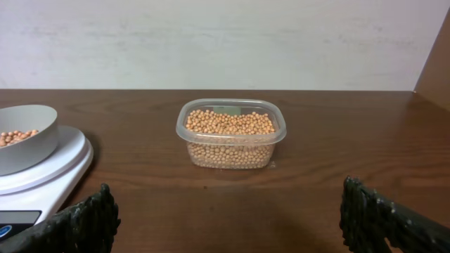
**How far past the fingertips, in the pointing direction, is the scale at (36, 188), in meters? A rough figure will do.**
Around 0.15 meters to go.

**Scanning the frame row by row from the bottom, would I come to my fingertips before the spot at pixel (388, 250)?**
No.

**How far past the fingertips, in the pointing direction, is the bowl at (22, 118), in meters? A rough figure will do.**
Around 0.24 meters to go.

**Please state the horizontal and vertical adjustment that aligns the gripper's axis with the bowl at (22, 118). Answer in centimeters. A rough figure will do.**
In the gripper's own frame, pointing the fingers straight at the bowl at (22, 118) calls for a shift of 31 centimeters to the left and 6 centimeters down.

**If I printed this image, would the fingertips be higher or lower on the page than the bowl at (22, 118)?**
The fingertips are lower in the image.

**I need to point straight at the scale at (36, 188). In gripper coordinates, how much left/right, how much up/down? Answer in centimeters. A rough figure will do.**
Move 24 centimeters to the left and 12 centimeters down.

